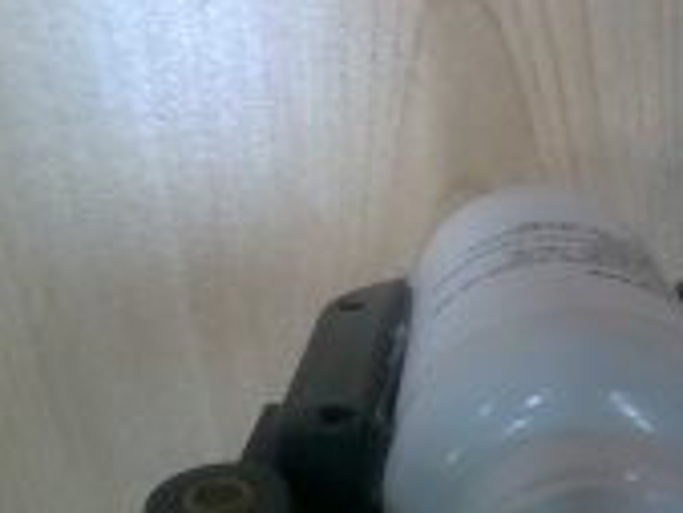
From the camera's viewpoint, the farther of the small white bottle at (579, 442) and the surface at (248, 280) is the surface at (248, 280).
The camera sees the surface at (644, 54) at a depth of one hundred twenty-seven millimetres.
Between the surface at (668, 482) and the surface at (519, 143), the nearer to the camera turns out to be the surface at (668, 482).
In camera coordinates, the surface at (369, 478) has a depth of seventy-six millimetres.
The distance from the surface at (369, 478) to the small white bottle at (579, 442) is twenty millimetres.
The surface at (559, 373) lies at roughly sixty-eight millimetres from the camera.
From the lens, the surface at (676, 62) is about one hundred twenty-seven millimetres away.
Taking depth into account, the surface at (519, 143) and the surface at (644, 54) are twenty-two millimetres apart.
